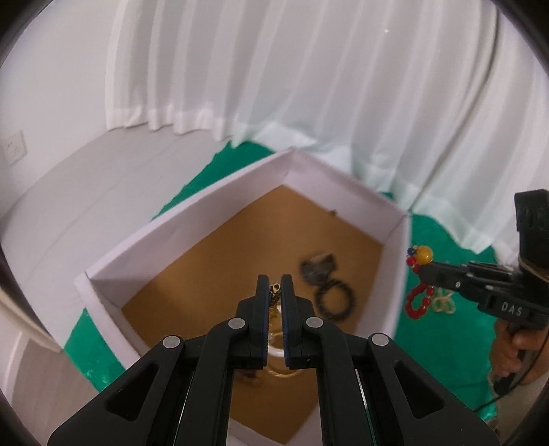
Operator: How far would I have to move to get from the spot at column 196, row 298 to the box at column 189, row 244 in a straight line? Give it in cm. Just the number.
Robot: 8.9
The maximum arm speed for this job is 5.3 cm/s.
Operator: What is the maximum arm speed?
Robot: The maximum arm speed is 5.3 cm/s.
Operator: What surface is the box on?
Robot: The box is on a green surface.
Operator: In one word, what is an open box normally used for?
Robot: Storage
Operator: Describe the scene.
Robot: A black gripper reaches over an open white box with a brown interior, which holds a few small items including a dark ring-shaped object. The box sits on a green surface beside pale walls. Another black robotic gripper with reddish tips is visible at the right.
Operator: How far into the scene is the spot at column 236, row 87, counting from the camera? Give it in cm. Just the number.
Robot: 52.4
